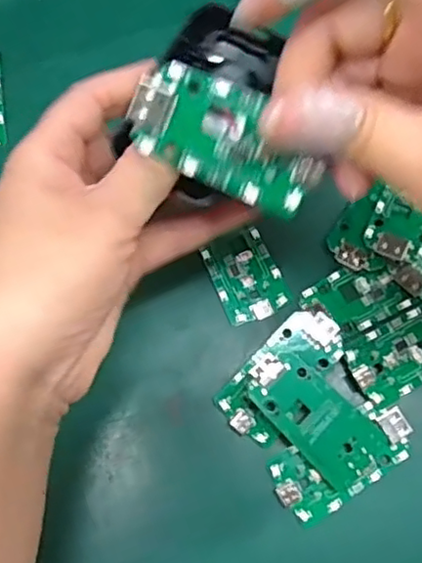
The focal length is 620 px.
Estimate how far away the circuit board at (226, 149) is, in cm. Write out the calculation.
Endpoints: (135, 92), (320, 179)
Real span ≈ 6.5 cm
Apparent span = √((320 - 135)² + (179 - 92)²) = 204 px
Depth = focal length × real span / apparent span = 620 × 6.5 / 204 = 19.8 cm
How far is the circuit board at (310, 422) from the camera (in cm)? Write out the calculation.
Endpoints: (264, 358), (370, 472)
Real span ≈ 6.8 cm
Apparent span = √((370 - 264)² + (472 - 358)²) = 156 px
Depth = focal length × real span / apparent span = 620 × 6.8 / 156 = 27.0 cm
